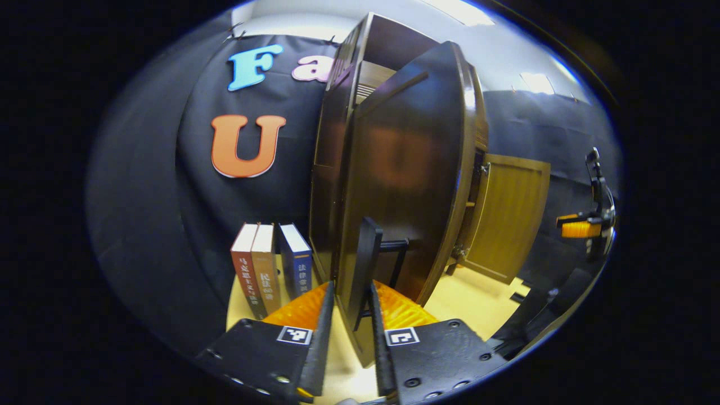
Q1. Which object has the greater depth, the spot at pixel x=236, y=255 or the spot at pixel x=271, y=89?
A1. the spot at pixel x=271, y=89

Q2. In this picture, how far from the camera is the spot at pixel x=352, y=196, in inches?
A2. 11.9in

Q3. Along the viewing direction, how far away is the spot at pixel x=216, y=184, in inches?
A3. 21.1in

